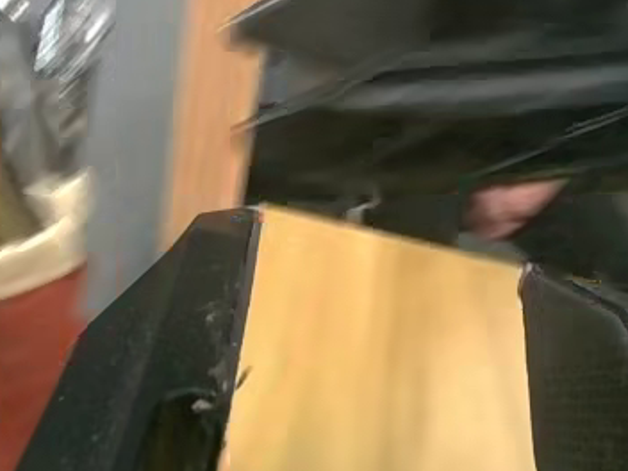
Identify the one closer to the camera: the spot at 177,152 or the spot at 568,99.

Pretty sure it's the spot at 568,99.

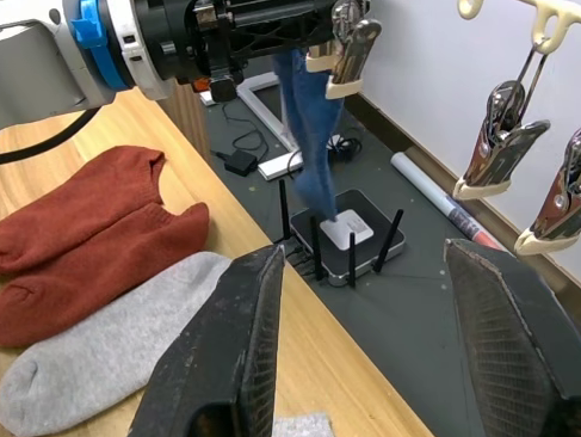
Identify the one closer to the camera: the spot at 67,165 or the spot at 320,317.

Pretty sure it's the spot at 320,317.

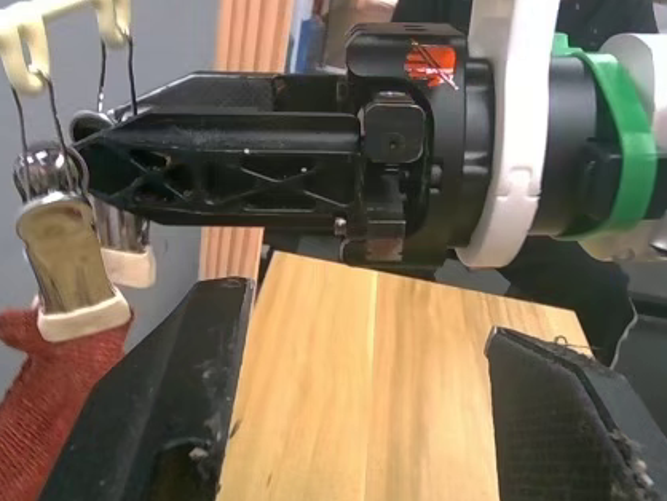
Identify the one closer to the camera: the spot at 107,418 or the spot at 233,163.

Pretty sure it's the spot at 107,418.

